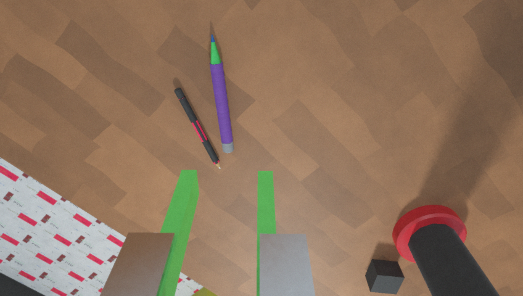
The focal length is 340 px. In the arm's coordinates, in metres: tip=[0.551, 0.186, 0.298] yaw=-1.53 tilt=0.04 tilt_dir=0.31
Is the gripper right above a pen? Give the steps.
Pen: pixel (197, 126)
Where the gripper would land: (246, 67)
Offset right in the picture: about -0.055 m
Offset up in the picture: about -0.066 m
Picture right, in the arm's axes = (cos(yaw), sin(yaw)) = (cos(-1.53), sin(-1.53)) = (0.041, -0.999)
Picture up, in the arm's axes = (-sin(yaw), cos(yaw)) = (0.999, 0.041)
Move = offset right * picture right + offset up * picture up = -0.055 * (0.041, -0.999) + (-0.066) * (0.999, 0.041) = (-0.068, 0.052) m
New position = tip + move = (0.551, 0.186) + (-0.068, 0.052) = (0.483, 0.238) m
Length of the move = sqrt((-0.068)^2 + 0.052^2) = 0.086 m
Lined up (within 0.02 m)? 0.086 >= 0.02, so no
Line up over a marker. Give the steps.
Marker: pixel (221, 98)
Where the gripper would land: (246, 67)
Offset right in the picture: about -0.026 m
Offset up in the picture: about -0.031 m
Picture right, in the arm's axes = (cos(yaw), sin(yaw)) = (cos(-1.53), sin(-1.53)) = (0.041, -0.999)
Picture up, in the arm's axes = (-sin(yaw), cos(yaw)) = (0.999, 0.041)
Move = offset right * picture right + offset up * picture up = -0.026 * (0.041, -0.999) + (-0.031) * (0.999, 0.041) = (-0.032, 0.025) m
New position = tip + move = (0.551, 0.186) + (-0.032, 0.025) = (0.519, 0.211) m
Length of the move = sqrt((-0.032)^2 + 0.025^2) = 0.041 m
Already lined up (within 0.02 m)? 0.041 >= 0.02, so no
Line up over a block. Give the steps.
Block: pixel (384, 276)
Where the gripper would land: (246, 67)
Offset right in the picture: about 0.190 m
Offset up in the picture: about -0.279 m
Picture right, in the arm's axes = (cos(yaw), sin(yaw)) = (cos(-1.53), sin(-1.53)) = (0.041, -0.999)
Picture up, in the arm's axes = (-sin(yaw), cos(yaw)) = (0.999, 0.041)
Move = offset right * picture right + offset up * picture up = 0.190 * (0.041, -0.999) + (-0.279) * (0.999, 0.041) = (-0.271, -0.201) m
New position = tip + move = (0.551, 0.186) + (-0.271, -0.201) = (0.280, -0.015) m
Length of the move = sqrt((-0.271)^2 + (-0.201)^2) = 0.337 m
Already lined up (within 0.02 m)? 0.337 >= 0.02, so no
